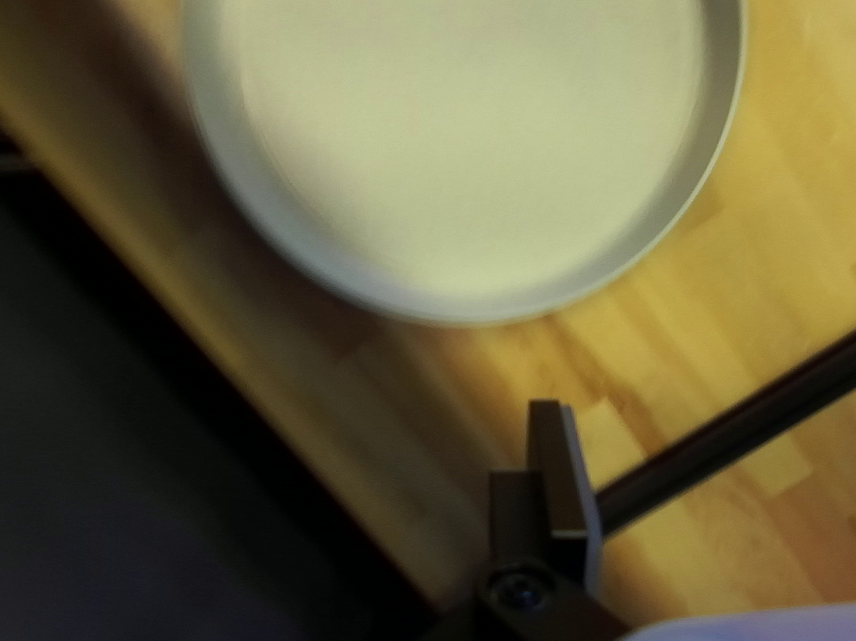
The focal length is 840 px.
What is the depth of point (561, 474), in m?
0.121
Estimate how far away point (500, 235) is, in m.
0.378
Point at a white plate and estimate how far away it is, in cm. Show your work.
Position in the image: (461, 144)
Edges: (214, 161), (712, 161)
Apparent size = 712 − 214 = 498 px
True size ≈ 21.4 cm
Depth = focal length × true size ÷ apparent size = 840 × 21.4 ÷ 498 = 36.1 cm
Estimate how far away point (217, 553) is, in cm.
43.5
